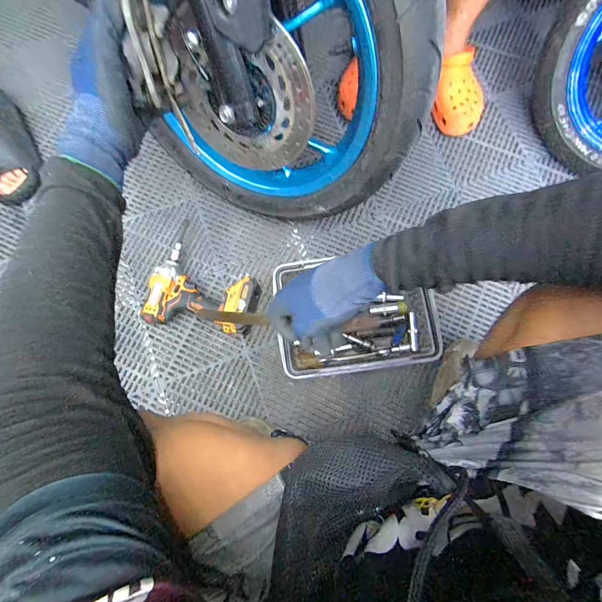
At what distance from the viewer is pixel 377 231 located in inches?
28.95

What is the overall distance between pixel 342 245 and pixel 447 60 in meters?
0.482

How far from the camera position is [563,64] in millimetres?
641

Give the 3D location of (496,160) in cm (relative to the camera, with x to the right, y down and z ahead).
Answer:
(48.9, -35.1, 77.1)

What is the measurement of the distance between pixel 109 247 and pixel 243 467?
0.805ft

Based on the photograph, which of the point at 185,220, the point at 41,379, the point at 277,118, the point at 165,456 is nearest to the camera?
the point at 41,379

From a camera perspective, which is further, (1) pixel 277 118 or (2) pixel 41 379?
(1) pixel 277 118

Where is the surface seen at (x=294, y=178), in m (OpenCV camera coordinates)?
(-0.013, -0.239, 0.602)

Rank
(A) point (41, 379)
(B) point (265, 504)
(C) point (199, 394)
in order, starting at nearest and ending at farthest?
(A) point (41, 379)
(B) point (265, 504)
(C) point (199, 394)

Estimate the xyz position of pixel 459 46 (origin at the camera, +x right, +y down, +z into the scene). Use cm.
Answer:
(36.8, -59.3, 71.7)

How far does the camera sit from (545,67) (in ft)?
2.164

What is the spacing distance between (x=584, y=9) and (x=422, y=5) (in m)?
0.543

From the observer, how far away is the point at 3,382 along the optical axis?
0.669 feet

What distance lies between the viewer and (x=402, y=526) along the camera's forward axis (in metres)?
0.275

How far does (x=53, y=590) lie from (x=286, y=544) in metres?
0.191

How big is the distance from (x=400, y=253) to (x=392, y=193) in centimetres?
55.0

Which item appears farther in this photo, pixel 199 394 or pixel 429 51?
pixel 199 394

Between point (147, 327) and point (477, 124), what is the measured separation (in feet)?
3.105

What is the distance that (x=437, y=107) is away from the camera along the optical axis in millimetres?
748

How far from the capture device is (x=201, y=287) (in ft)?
2.332

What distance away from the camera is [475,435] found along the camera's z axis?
354 millimetres

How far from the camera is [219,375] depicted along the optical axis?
0.679 meters
